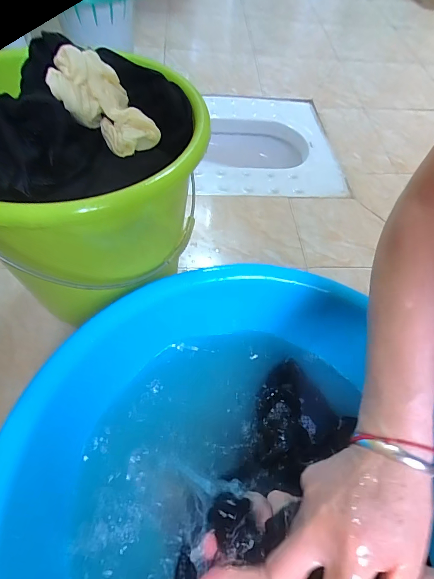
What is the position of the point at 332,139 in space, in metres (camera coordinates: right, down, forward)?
(0.319, -0.415, 0.918)

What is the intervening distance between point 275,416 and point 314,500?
0.195 meters

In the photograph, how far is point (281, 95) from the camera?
3.324 ft

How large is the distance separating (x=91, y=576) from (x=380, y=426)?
33.1cm

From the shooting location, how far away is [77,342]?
368 millimetres

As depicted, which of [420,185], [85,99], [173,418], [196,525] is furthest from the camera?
[173,418]

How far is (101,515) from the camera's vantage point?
0.372m

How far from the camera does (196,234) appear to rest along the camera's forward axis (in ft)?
2.277

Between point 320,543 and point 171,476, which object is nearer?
point 320,543

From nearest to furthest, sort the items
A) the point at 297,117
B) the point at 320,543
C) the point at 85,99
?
the point at 320,543, the point at 85,99, the point at 297,117

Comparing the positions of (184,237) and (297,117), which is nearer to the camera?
(184,237)

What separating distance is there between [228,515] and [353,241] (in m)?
0.583

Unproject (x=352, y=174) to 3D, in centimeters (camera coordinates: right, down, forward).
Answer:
(34.1, -29.0, 83.5)

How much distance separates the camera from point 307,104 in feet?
3.240

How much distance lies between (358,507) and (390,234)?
0.722 feet

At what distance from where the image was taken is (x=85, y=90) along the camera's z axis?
308 mm

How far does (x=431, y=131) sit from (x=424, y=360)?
0.895 m

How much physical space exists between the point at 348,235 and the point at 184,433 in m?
0.526

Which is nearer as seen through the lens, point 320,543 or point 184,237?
point 320,543

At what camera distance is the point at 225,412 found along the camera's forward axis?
17.20 inches

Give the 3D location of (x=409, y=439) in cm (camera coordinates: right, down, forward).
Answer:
(14.2, 11.0, 24.4)

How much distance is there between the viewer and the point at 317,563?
22.1cm

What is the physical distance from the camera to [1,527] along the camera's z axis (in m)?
0.283
